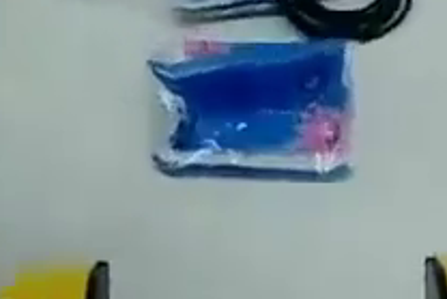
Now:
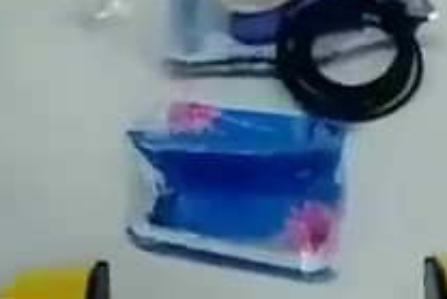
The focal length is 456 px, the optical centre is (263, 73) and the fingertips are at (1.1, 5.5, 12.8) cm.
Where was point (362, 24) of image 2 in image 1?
out of view
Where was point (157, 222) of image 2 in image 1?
[180, 146]
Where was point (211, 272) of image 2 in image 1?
[231, 185]
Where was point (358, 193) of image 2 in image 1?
[364, 96]
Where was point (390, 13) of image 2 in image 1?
out of view
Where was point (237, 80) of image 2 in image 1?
[242, 21]
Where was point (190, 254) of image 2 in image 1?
[211, 171]
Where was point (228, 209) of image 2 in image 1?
[244, 124]
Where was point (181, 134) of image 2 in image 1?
[198, 61]
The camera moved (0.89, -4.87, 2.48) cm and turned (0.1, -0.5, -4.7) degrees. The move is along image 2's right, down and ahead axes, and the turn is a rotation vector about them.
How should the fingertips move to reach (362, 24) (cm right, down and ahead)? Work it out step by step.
Same point in image 1: out of view, so can't triangulate
Depth: about 35.2 cm
Right of the camera = (x - centre x) * depth / focal length = (362 - 263) * 35.2 / 456 = 7.6 cm
Down from the camera = (y - centre y) * depth / focal length = (24 - 73) * 35.2 / 456 = -3.8 cm
Offset = (right, down, depth) - fingertips = (7.6, -3.8, 35.2) - (1.1, 5.5, 12.8) = (6.5, -9.3, 22.4) cm
Would closing now pinch that exact spot? no
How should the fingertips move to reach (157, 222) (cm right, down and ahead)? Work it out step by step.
Same point in image 1: (180, 146)
Lens distortion: too large to triangulate
Depth: about 26.7 cm
Right of the camera: about -6.6 cm
Down from the camera: about 9.3 cm
Offset = (right, down, depth) - fingertips = (-6.6, 9.3, 26.7) - (1.1, 5.5, 12.8) = (-7.7, 3.8, 13.9) cm
Would closing now pinch that exact spot? no
